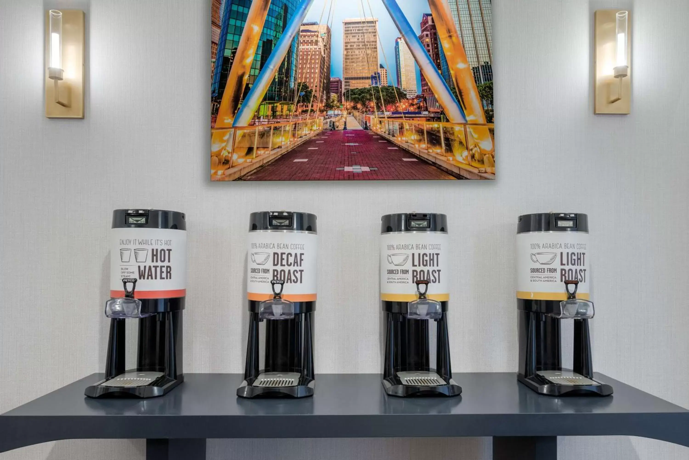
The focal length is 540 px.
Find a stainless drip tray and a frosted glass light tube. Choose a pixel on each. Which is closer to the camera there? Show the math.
Stainless drip tray: at (132, 379), depth ≈ 150.1 cm
Frosted glass light tube: at (55, 45), depth ≈ 173.5 cm
Comparison: 150.1 < 173.5
Closer: stainless drip tray
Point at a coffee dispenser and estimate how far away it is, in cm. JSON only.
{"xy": [145, 303], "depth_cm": 150.4}
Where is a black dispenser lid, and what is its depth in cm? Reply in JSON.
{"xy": [148, 218], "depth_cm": 152.5}
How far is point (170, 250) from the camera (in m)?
1.55
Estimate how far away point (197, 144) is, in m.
1.80
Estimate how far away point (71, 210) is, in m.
1.78
